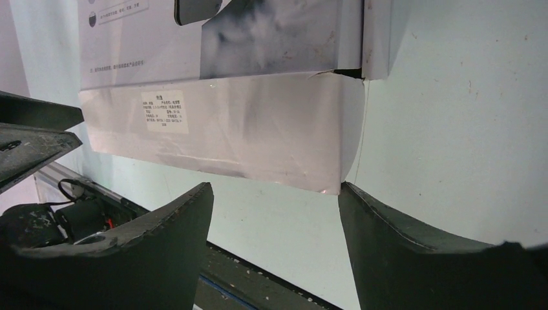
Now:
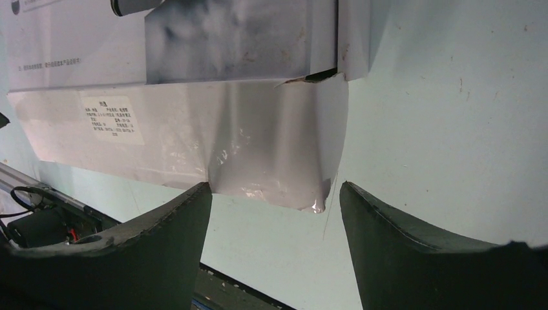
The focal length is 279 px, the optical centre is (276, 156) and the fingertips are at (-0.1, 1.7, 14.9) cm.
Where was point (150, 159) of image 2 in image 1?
[191, 146]
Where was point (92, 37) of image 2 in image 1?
[156, 43]
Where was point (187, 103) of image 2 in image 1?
[232, 95]
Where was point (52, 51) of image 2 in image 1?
[120, 55]
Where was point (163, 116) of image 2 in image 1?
[209, 107]
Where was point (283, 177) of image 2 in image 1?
[306, 162]
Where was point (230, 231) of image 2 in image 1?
[256, 220]
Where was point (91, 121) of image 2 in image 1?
[146, 113]
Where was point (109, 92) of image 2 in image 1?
[167, 87]
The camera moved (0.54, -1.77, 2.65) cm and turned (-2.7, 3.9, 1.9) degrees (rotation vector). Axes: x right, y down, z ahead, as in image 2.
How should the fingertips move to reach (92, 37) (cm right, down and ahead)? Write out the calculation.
Match in image 1: (156, 43)
Lens distortion: small
Without the rotation = (156, 43) rotated by (2.7, -3.9, -1.9) degrees = (126, 28)
Shift in x = 126 − 92 = 34 px
Pixels from centre = 126 − 276 = -150 px
Depth = (focal length × move right − pixels from centre × move ahead) / shift = (279 × 0.54 − (-150) × 2.65) / 34 = (150.66 − (-397.5)) / 34 = 548.16 / 34 = 16.1 cm
Right of the camera ≈ -10.8 cm
Down from the camera ≈ -6.9 cm
Offset = (right, down, depth) − fingertips = (-10.8, -6.9, 16.1) − (-0.1, 1.7, 14.9) = (-10.7, -8.6, 1.2) cm
If I closed now, would that point be between the fingertips? no
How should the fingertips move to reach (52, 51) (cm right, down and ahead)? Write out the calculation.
Match in image 1: (120, 55)
Lens distortion: small
Without the rotation = (120, 55) rotated by (2.7, -3.9, -1.9) degrees = (87, 41)
Shift in x = 87 − 52 = 35 px
Pixels from centre = 87 − 276 = -189 px
Depth = (focal length × move right − pixels from centre × move ahead) / shift = (279 × 0.54 − (-189) × 2.65) / 35 = (150.66 − (-500.85)) / 35 = 651.51 / 35 = 18.6 cm
Right of the camera ≈ -15.1 cm
Down from the camera ≈ -7.1 cm
Offset = (right, down, depth) − fingertips = (-15.1, -7.1, 18.6) − (-0.1, 1.7, 14.9) = (-15.0, -8.8, 3.7) cm
If I closed now, would that point be between the fingertips? no
